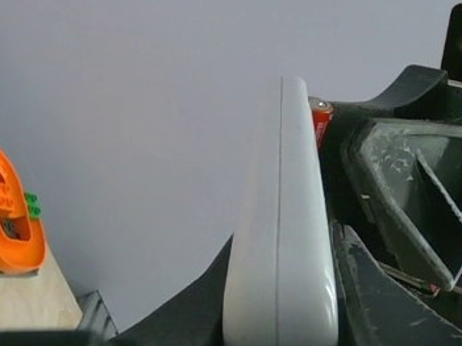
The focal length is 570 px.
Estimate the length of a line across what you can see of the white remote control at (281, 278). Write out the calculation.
Real span ≈ 1.7 cm
Opposite edges: (227, 278), (334, 278)
Span in the image = 334 - 227 = 107 px
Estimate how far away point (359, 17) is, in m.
0.782
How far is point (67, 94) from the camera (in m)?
0.757
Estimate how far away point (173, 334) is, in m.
0.085
